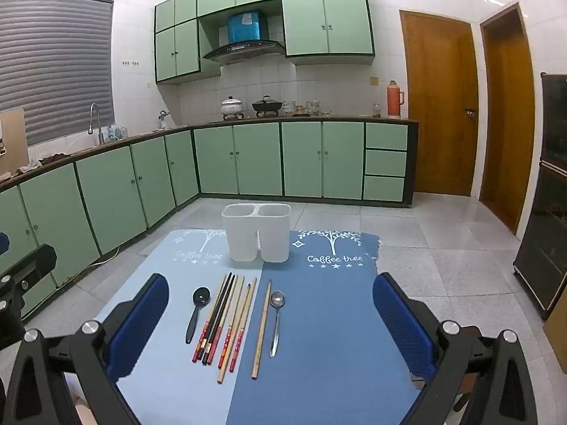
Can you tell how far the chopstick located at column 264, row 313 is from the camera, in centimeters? 41.8 cm
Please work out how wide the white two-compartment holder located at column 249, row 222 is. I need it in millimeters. 145 mm
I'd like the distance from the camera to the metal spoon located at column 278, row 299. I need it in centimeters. 45.3 cm
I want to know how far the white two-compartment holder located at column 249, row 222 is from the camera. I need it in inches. 21.3 in
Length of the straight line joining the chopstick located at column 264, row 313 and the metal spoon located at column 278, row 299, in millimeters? 46 mm
